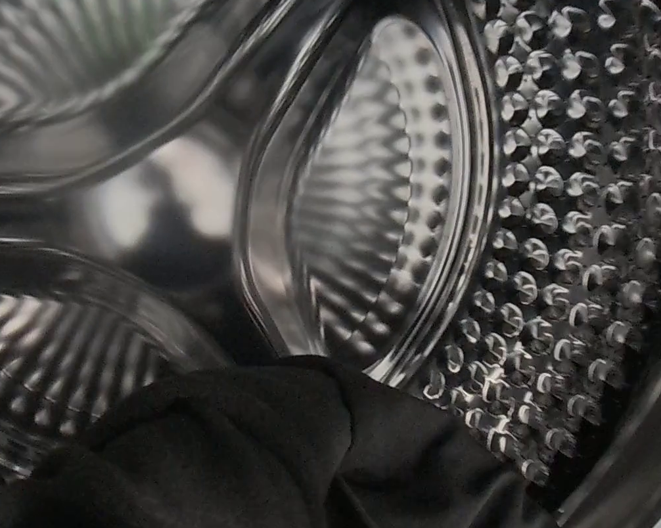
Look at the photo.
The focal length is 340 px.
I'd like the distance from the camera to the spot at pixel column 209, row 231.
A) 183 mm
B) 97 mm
A
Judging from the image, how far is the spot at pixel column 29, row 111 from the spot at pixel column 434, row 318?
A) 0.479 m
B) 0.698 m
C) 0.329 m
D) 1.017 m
C
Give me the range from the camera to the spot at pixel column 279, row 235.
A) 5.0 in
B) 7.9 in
B
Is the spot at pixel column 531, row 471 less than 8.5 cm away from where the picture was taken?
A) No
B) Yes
A
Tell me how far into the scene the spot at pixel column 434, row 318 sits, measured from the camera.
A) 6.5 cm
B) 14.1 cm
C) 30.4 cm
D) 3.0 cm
C
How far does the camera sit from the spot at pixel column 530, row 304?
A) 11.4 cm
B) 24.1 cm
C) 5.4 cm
B
